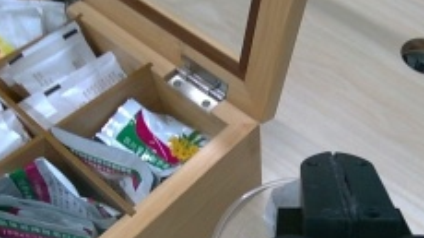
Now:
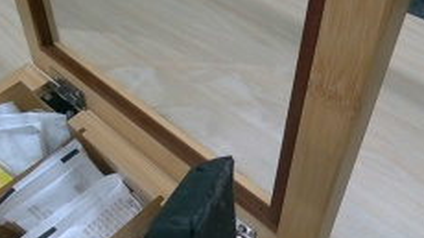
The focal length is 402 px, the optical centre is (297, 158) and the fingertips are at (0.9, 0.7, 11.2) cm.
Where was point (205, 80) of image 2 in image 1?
[180, 5]
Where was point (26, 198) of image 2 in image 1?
[32, 64]
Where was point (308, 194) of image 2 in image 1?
[271, 28]
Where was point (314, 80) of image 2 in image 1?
out of view
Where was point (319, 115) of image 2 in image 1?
out of view
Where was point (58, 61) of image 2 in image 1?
out of view
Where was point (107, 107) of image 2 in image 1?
out of view
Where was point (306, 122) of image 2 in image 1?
out of view
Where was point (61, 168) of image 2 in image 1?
[62, 44]
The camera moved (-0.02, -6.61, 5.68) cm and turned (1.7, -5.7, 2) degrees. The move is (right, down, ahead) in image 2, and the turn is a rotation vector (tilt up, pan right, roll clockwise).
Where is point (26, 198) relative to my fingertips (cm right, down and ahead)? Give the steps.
Same point in image 1: (32, 64)
Lens distortion: small
Without the rotation = (32, 64) rotated by (-1.7, 5.7, -2) degrees = (85, 90)
Shift in y = 90 - 198 = -108 px
Pixels from centre = 90 - 158 = -68 px
Depth = (focal length · move down - pixels from centre · move ahead) / shift = (402 · (-6.61) - (-68) · 5.68) / (-108) = (-2657.22 - (-386.24)) / (-108) = -2270.98 / (-108) = 21.0 cm
Right of the camera = (x - centre x) · depth / focal length = (26 - 297) · 21.0 / 402 = -14.2 cm
Down from the camera = (y - centre y) · depth / focal length = (198 - 158) · 21.0 / 402 = 2.1 cm
Offset = (right, down, depth) - fingertips = (-14.2, 2.1, 21.0) - (0.9, 0.7, 11.2) = (-15.1, 1.4, 9.8) cm
Is that point where the fingertips would close? no
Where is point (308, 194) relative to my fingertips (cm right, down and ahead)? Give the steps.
Same point in image 1: (271, 28)
Lens distortion: small
Without the rotation = (271, 28) rotated by (-1.7, 5.7, -2) degrees = (307, 42)
Shift in y = 42 - 194 = -152 px
Pixels from centre = 42 - 158 = -116 px
Depth = (focal length · move down - pixels from centre · move ahead) / shift = (402 · (-6.61) - (-116) · 5.68) / (-152) = (-2657.22 - (-658.88)) / (-152) = -1998.34 / (-152) = 13.1 cm
Right of the camera = (x - centre x) · depth / focal length = (308 - 297) · 13.1 / 402 = 0.4 cm
Down from the camera = (y - centre y) · depth / focal length = (194 - 158) · 13.1 / 402 = 1.2 cm
Offset = (right, down, depth) - fingertips = (0.4, 1.2, 13.1) - (0.9, 0.7, 11.2) = (-0.5, 0.5, 1.9) cm
Is that point where the fingertips would close? no
